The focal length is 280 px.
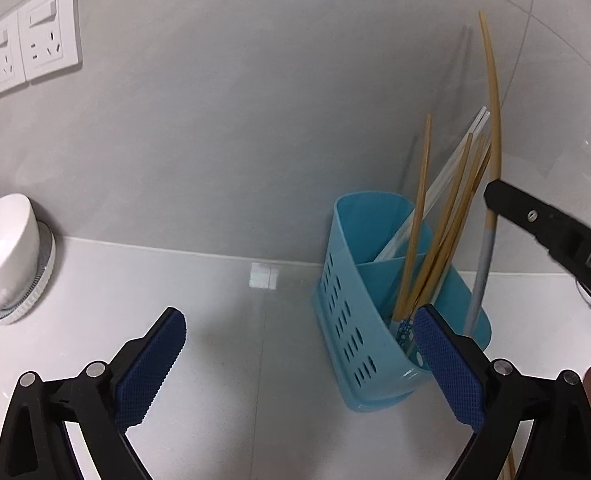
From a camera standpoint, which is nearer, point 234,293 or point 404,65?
point 404,65

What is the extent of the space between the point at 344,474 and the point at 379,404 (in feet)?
0.25

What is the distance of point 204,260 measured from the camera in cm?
33.1

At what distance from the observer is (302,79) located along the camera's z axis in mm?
189

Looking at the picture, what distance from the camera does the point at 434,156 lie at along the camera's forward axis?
0.23 m

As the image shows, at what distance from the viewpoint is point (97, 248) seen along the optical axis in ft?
1.05

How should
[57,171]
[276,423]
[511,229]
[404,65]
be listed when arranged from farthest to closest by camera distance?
[511,229], [57,171], [276,423], [404,65]

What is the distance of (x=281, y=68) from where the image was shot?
0.18 metres

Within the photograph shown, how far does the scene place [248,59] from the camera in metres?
0.18

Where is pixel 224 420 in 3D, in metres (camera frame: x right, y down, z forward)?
(-0.063, 0.161, 0.211)

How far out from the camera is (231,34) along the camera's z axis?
0.16 meters

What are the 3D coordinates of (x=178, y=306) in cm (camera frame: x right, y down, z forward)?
(-12.7, 7.2, 28.6)

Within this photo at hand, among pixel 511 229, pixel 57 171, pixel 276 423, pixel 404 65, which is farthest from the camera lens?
pixel 511 229

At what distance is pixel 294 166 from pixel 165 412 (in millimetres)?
257

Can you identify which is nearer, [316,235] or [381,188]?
[381,188]

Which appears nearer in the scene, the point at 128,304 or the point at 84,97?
the point at 84,97

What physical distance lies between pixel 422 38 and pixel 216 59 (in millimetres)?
155

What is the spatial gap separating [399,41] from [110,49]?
9.04 inches

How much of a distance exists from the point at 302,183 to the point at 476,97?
0.590ft

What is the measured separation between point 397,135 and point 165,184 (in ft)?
0.73

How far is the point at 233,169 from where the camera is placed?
0.25 metres

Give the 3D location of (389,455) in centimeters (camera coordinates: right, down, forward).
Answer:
(8.6, 20.0, 19.6)

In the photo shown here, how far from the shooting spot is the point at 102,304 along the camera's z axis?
26.9 cm
